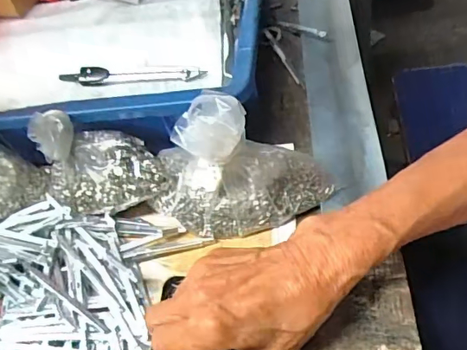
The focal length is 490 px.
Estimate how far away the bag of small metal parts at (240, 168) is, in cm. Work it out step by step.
Edges: (190, 104), (319, 205)
Physical size ~ 11.2 cm
Size in pixels = sqrt((319 - 190)**2 + (205 - 104)**2) = 164 px
Depth = focal length * physical size / size in pixels = 490 * 11.2 / 164 = 33.5 cm
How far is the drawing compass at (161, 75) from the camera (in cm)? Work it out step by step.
Edges: (58, 75), (204, 75)
Physical size ~ 11.5 cm
Size in pixels = 204 - 58 = 146 px
Depth = focal length * physical size / size in pixels = 490 * 11.5 / 146 = 38.6 cm
